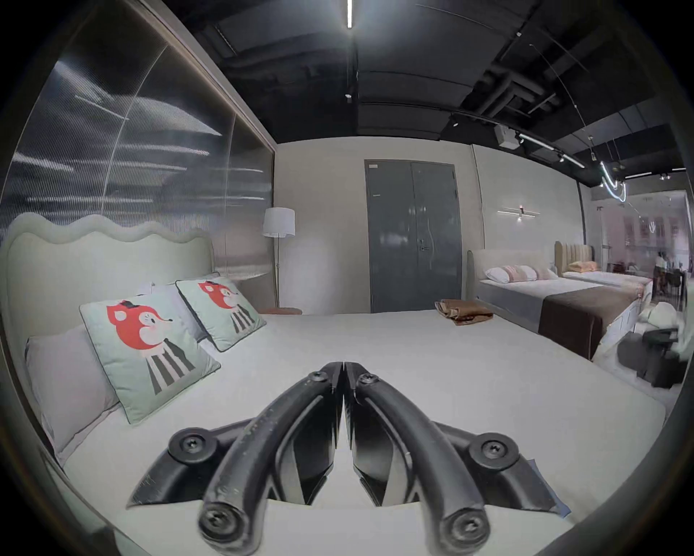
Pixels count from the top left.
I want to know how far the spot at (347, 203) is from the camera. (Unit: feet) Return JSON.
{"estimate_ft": 9.3}

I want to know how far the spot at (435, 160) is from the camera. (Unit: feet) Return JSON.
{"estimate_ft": 8.9}

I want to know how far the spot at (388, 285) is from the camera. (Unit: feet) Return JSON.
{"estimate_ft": 9.7}

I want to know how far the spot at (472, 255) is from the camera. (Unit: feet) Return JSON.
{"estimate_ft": 8.9}

